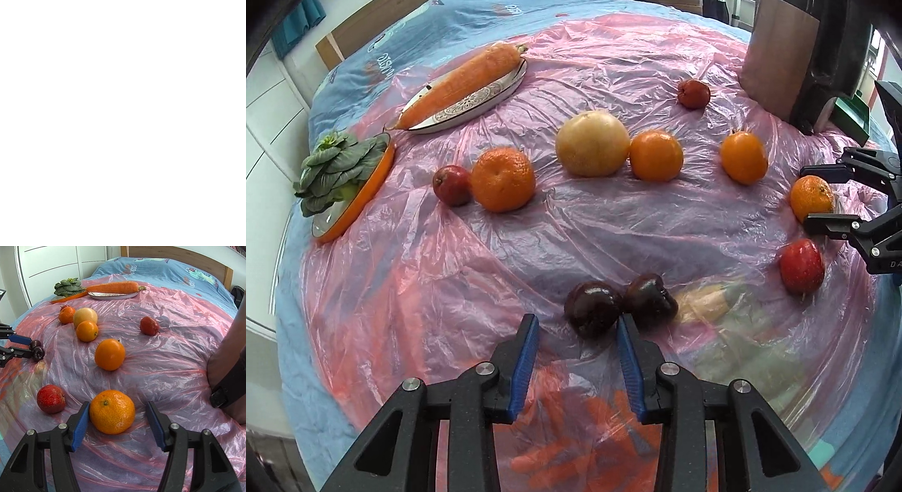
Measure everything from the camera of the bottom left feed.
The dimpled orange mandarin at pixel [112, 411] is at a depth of 0.09m.
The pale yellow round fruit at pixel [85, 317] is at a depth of 0.20m.
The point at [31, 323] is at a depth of 0.23m.
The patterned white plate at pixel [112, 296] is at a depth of 0.30m.
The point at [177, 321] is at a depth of 0.20m.
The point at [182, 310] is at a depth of 0.25m.
